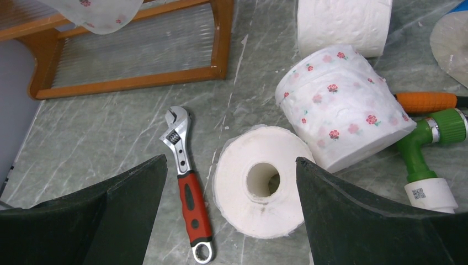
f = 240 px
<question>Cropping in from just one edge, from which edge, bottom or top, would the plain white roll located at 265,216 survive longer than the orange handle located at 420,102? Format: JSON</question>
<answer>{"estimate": "top"}</answer>
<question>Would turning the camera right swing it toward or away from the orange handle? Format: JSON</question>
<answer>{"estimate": "toward"}</answer>
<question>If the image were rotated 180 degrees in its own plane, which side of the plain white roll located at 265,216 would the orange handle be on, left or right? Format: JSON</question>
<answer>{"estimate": "left"}</answer>
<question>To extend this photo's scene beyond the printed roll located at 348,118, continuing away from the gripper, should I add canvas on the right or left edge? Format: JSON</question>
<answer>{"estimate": "right"}</answer>
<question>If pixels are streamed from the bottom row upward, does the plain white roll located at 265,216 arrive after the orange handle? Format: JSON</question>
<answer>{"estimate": "no"}</answer>
